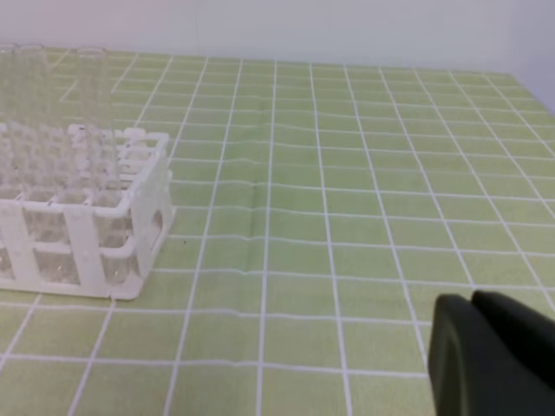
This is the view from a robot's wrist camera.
Operator: what depth is pixel (159, 245) at
(Unit: cm)
Robot: Approximately 37.4 centimeters
Operator: closer to camera: pixel (337, 395) or pixel (408, 226)?
Robot: Pixel (337, 395)
Operator: how far away is pixel (235, 386) from the camera in this shot
(Unit: cm)
Robot: Approximately 28.6 centimeters
Operator: What's the depth to pixel (527, 162)? (Unit: cm)
Robot: Approximately 52.9 centimeters
Operator: how far is pixel (379, 288) from pixel (159, 245) in real life
(Unit: cm)
Robot: Approximately 15.6 centimeters
